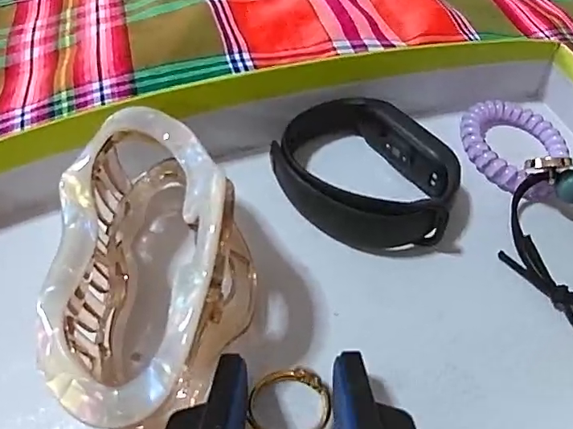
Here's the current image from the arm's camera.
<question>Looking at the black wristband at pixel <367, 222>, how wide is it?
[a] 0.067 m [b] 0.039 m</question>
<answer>a</answer>
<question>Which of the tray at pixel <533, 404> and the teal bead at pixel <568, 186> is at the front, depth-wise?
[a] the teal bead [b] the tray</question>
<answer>b</answer>
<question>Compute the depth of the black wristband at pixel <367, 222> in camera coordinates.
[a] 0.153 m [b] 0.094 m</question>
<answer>a</answer>
